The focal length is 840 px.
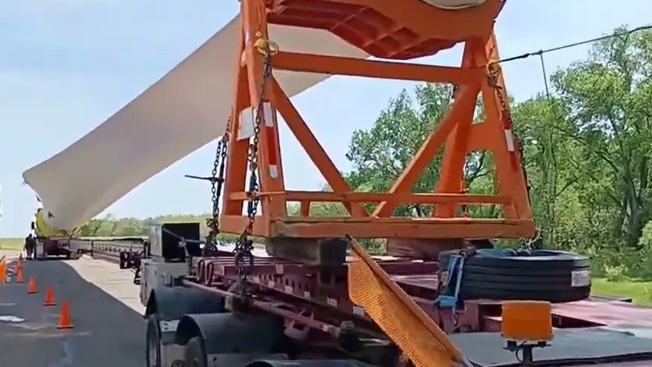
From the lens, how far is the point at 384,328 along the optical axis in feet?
11.8

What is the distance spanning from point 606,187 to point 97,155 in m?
21.1

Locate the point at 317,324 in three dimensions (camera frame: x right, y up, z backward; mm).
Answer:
(-51, -888, -5278)

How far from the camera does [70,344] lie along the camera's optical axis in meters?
11.8

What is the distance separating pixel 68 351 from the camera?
11.2 metres

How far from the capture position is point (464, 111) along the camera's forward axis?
661 centimetres

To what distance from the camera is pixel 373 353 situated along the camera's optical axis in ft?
15.0

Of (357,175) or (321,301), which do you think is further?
(357,175)

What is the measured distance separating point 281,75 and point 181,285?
2513 millimetres

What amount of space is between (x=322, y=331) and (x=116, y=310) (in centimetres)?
1181

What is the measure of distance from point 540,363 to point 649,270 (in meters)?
21.5

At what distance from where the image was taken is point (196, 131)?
1164cm

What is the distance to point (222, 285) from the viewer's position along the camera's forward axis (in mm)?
7925

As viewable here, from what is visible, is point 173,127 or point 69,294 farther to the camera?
point 69,294

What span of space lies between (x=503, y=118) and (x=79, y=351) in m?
7.13

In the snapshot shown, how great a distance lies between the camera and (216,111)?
33.5 ft

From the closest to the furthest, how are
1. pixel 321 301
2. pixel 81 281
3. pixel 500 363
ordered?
1. pixel 500 363
2. pixel 321 301
3. pixel 81 281

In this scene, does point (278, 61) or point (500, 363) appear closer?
point (500, 363)

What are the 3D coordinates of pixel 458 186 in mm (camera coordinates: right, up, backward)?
(1079, -27, -6906)

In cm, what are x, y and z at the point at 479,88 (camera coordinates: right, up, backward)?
(117, 72, -651)

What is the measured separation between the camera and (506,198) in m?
6.24

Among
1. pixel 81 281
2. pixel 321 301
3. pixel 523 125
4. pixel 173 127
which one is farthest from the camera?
pixel 81 281

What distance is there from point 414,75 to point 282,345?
7.46 feet
